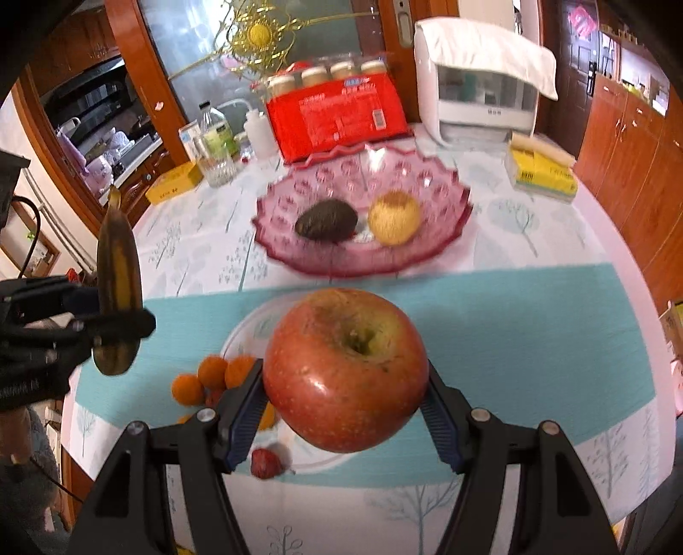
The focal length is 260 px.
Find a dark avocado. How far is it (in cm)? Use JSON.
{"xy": [327, 220], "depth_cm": 31.5}
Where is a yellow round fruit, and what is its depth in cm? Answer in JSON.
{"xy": [394, 217], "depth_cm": 28.7}
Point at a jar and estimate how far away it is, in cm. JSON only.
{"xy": [216, 141], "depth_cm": 53.5}
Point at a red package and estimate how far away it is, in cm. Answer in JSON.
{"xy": [342, 115], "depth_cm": 44.6}
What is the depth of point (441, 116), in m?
0.398
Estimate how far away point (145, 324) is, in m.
0.114
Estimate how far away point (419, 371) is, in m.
0.085
